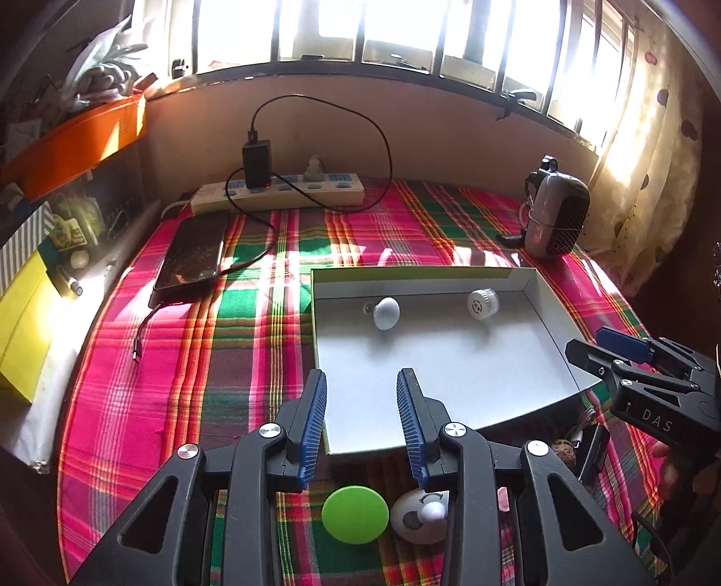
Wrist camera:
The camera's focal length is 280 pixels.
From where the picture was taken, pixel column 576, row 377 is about 20.3 centimetres away.
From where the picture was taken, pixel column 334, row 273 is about 22.8 centimetres away.
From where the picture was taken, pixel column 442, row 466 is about 6.7 centimetres away.
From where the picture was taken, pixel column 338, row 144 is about 42.3 centimetres away.
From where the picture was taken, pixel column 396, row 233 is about 34.2 centimetres away.
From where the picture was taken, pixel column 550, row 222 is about 29.5 centimetres away.
